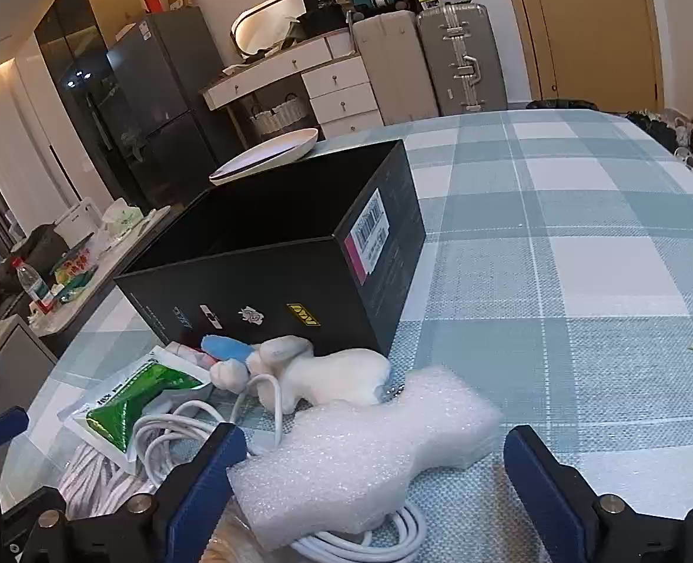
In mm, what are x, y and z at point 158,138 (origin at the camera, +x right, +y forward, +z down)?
(-1306, 2131, -1033)

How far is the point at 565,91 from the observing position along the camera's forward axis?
1.72 meters

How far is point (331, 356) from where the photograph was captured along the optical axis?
16.1 cm

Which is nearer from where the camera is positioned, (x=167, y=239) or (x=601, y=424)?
(x=601, y=424)

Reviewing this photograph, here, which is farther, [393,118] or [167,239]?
[393,118]

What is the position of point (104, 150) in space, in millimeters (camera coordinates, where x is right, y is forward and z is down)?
(-2039, 2402, -1178)

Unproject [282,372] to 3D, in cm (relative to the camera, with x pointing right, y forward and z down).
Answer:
(-3.0, 16.2, 4.1)

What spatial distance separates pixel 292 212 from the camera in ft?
0.91

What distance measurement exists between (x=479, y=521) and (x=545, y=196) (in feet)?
0.81

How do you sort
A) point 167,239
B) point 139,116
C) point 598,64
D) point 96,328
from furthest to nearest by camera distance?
point 139,116
point 598,64
point 96,328
point 167,239

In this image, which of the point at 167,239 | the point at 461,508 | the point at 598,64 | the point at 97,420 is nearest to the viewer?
the point at 461,508

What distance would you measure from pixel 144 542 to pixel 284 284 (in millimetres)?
120

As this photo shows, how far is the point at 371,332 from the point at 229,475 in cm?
9.0

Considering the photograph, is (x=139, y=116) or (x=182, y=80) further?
(x=139, y=116)

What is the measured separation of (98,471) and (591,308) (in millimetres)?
269

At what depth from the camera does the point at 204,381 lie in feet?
0.57

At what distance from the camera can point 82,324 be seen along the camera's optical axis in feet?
2.53

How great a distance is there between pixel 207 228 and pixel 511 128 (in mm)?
384

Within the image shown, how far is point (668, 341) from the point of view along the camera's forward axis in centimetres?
12.2

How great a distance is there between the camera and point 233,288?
17.3 centimetres

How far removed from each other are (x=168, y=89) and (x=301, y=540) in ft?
8.18

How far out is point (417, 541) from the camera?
92 mm

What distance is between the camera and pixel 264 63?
1707 millimetres
